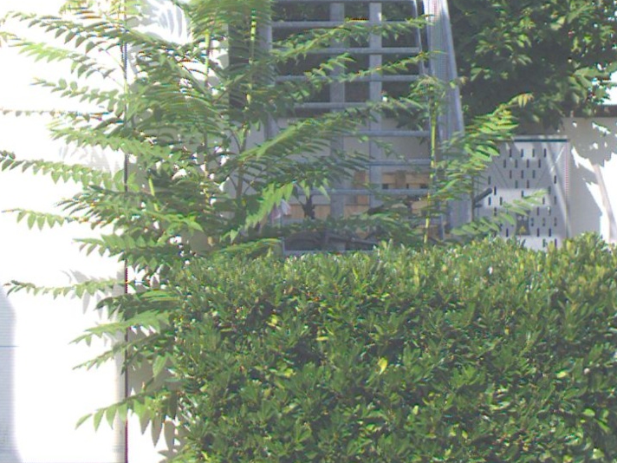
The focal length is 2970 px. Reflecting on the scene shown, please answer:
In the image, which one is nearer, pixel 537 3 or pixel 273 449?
pixel 273 449

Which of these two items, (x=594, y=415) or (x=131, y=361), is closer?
(x=594, y=415)

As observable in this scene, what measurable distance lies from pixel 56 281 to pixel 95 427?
0.79 metres

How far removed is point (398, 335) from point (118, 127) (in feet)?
10.0

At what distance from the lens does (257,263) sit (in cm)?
1364

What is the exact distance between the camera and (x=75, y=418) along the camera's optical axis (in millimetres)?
15516

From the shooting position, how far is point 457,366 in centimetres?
1278

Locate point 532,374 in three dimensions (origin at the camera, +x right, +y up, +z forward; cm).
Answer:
(96, -61, 1284)

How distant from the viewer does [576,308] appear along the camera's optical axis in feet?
42.6

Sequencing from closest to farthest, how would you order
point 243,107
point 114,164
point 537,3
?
point 243,107, point 114,164, point 537,3

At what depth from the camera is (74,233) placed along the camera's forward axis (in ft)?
50.5

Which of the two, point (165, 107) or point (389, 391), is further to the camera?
point (165, 107)

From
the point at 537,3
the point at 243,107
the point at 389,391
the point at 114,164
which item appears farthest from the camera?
the point at 537,3

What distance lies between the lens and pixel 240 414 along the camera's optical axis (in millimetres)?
12873

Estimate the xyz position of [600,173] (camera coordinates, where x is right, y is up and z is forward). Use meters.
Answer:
(2.58, 0.50, 26.29)

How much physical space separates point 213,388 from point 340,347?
1.94 ft

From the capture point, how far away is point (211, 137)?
14.5 m

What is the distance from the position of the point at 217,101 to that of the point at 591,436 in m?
2.24

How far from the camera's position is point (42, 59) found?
15.4 metres

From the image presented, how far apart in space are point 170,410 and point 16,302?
1.39m

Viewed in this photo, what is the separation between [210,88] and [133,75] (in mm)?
836

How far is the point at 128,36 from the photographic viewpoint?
1423 centimetres

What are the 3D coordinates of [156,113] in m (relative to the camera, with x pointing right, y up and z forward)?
(-0.73, 0.56, 14.24)
